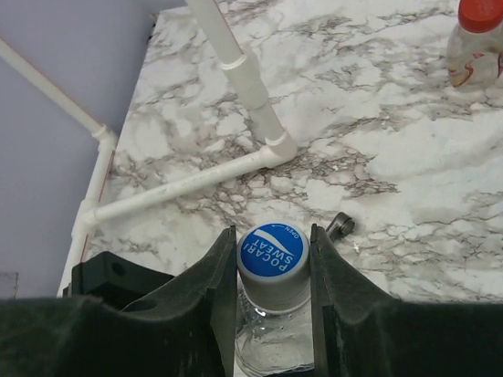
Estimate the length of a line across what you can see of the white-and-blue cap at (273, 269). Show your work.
True span ≈ 3.5 cm
Opposite edges: (273, 223), (273, 314)
Apparent span = 314 - 223 = 91 px
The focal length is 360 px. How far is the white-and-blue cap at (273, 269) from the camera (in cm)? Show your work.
Distance from the camera = focal length * true span / apparent span = 360 * 3.5 / 91 = 13.8 cm
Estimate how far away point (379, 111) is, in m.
0.48
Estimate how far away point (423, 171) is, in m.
0.44
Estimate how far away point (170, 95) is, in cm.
67.2
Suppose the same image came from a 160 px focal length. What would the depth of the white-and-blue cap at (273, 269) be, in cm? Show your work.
Distance from the camera = focal length * true span / apparent span = 160 * 3.5 / 91 = 6.2 cm
